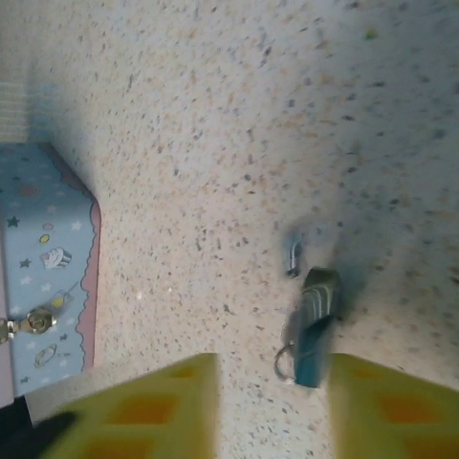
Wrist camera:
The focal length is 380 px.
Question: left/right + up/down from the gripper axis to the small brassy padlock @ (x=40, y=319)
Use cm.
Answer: 16.3 cm to the left, then 9.9 cm down

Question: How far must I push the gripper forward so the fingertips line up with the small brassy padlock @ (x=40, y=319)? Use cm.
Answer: 13.9 cm

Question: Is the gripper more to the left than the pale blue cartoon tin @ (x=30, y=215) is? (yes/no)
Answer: No

